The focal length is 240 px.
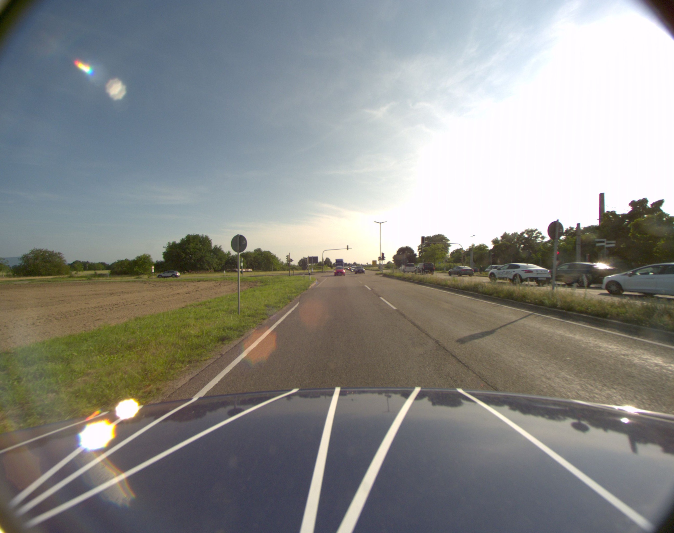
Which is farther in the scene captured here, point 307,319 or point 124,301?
point 124,301

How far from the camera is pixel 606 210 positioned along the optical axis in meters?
25.9

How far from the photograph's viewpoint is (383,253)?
3681 cm

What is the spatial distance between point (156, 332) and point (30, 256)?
11763 cm

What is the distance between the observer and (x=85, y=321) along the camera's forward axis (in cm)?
977

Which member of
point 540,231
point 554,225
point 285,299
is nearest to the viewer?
point 554,225

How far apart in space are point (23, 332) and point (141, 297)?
10.4 metres

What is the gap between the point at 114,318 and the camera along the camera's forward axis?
34.0 feet

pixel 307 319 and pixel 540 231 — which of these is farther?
pixel 540 231

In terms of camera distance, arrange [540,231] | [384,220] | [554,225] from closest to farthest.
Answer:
1. [554,225]
2. [384,220]
3. [540,231]

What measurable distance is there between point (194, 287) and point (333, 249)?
117 feet

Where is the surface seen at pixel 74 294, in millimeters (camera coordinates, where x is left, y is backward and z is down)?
(23304, -20889, 2274)

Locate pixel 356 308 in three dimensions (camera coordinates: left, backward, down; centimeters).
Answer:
(-70, -896, 148)

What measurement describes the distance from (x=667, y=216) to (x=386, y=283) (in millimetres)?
19683

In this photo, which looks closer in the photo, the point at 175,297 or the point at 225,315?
the point at 225,315

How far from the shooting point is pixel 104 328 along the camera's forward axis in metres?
7.93

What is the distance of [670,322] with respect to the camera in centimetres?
480

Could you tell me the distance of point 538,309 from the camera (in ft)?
23.1

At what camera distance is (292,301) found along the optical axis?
421 inches

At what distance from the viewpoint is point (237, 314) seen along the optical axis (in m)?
8.36

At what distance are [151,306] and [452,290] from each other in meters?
16.4

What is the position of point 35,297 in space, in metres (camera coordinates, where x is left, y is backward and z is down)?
(24.63, -19.26, 2.32)

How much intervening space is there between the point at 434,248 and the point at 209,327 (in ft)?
239
